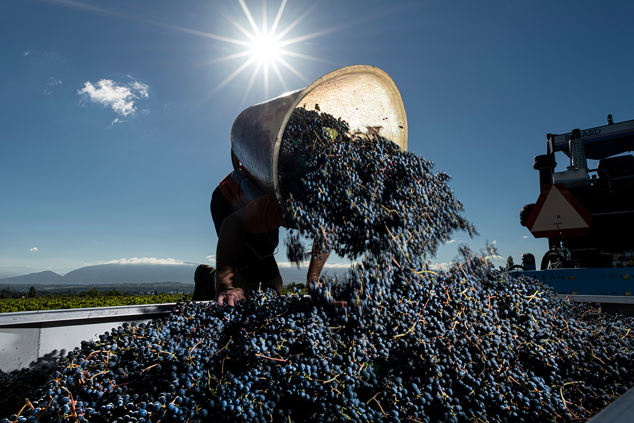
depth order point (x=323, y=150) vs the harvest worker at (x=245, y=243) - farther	the harvest worker at (x=245, y=243)
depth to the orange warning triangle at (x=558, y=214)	202 cm
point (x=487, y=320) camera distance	109 cm
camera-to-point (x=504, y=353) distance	102 cm
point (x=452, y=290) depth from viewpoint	112 cm
